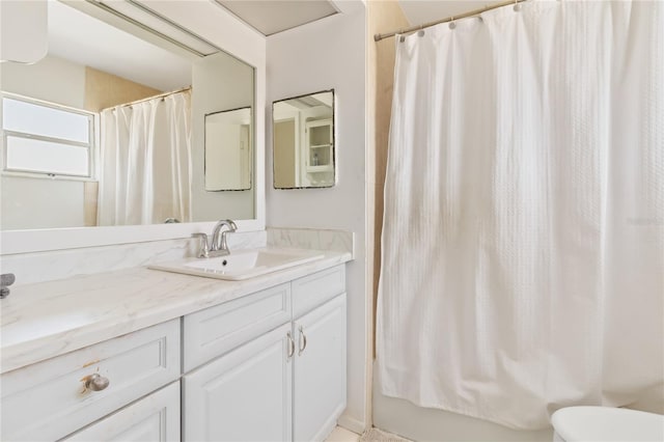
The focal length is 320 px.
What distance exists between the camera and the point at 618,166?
4.04ft

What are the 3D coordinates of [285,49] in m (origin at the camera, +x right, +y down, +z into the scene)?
(-0.25, -0.94, 1.77)

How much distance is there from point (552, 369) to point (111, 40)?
212 cm

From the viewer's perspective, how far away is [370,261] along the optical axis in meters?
1.64

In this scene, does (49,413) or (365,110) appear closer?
(49,413)

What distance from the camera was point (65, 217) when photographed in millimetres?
1049

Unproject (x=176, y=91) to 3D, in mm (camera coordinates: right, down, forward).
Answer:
(-680, -566, 1408)

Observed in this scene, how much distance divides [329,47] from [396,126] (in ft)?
1.78

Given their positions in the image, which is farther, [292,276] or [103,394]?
[292,276]

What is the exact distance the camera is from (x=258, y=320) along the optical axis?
41.2 inches

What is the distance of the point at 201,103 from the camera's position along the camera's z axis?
1519 mm

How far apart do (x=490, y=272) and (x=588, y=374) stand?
50cm

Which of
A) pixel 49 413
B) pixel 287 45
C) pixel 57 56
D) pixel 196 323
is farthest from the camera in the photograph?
pixel 287 45

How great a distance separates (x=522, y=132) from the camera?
51.9 inches

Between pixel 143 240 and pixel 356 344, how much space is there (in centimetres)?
107

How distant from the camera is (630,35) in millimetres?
1204

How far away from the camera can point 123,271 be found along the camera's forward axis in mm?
1148

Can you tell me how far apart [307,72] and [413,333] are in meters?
1.43

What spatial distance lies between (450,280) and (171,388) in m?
1.17

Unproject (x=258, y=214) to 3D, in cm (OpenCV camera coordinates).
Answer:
(-41, -4, 179)

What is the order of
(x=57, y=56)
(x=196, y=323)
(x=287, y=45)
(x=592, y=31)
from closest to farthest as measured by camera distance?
(x=196, y=323) → (x=57, y=56) → (x=592, y=31) → (x=287, y=45)

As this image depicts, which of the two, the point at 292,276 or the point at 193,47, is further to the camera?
the point at 193,47

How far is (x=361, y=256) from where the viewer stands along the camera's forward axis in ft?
5.18
